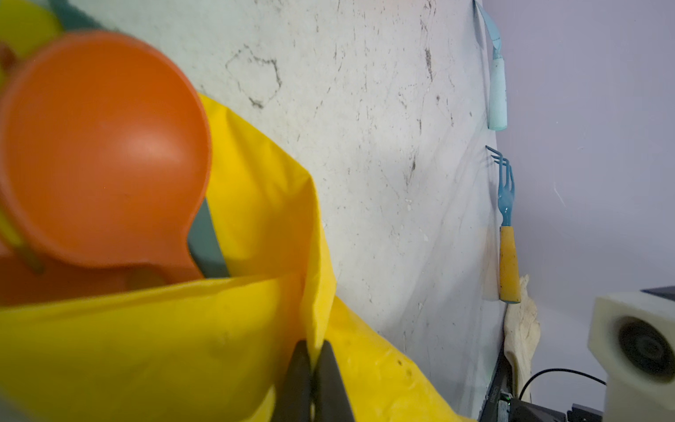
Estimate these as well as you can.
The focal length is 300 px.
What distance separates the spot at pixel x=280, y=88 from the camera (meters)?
roughly 0.115 m

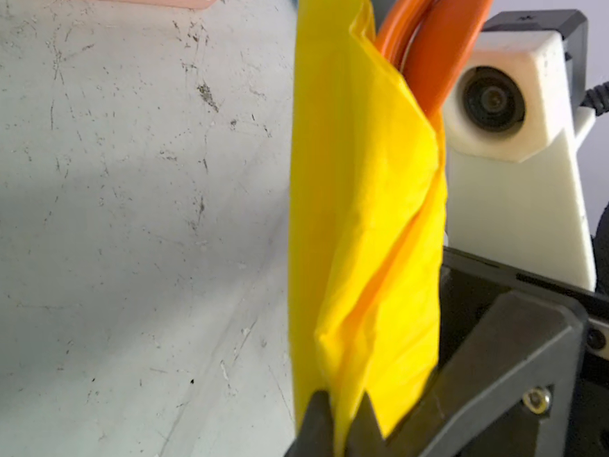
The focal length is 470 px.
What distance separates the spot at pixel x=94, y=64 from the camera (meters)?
roughly 0.344 m

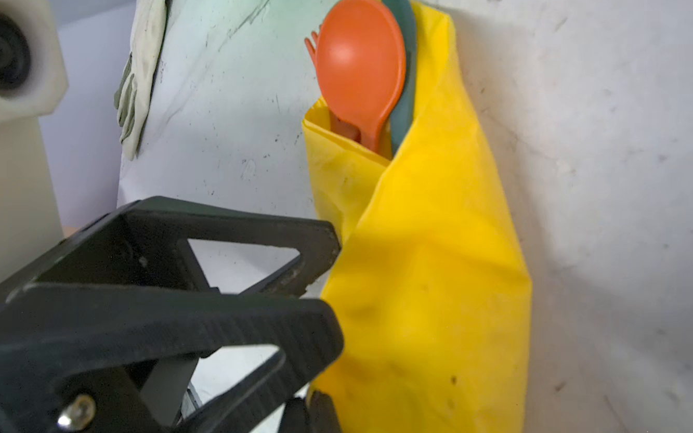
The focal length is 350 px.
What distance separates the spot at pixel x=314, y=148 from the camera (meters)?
roughly 0.143 m

